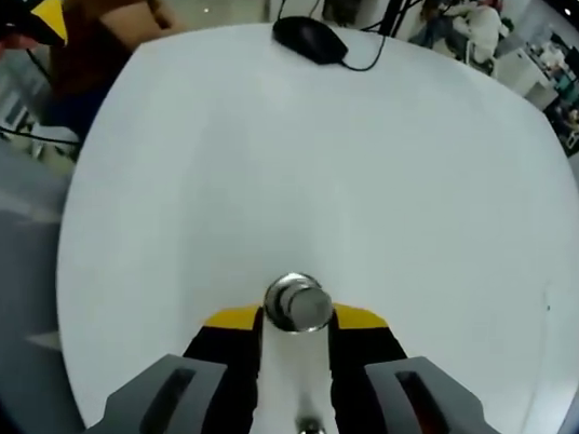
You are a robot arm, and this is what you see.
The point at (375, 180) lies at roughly 177 mm from the camera.
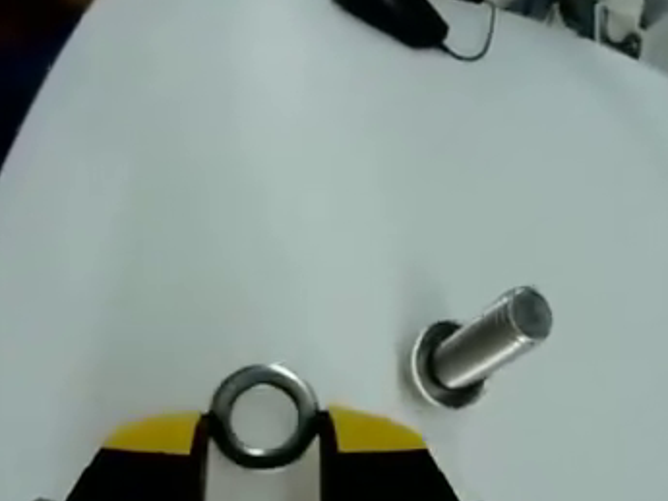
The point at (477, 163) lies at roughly 240 mm from the camera.
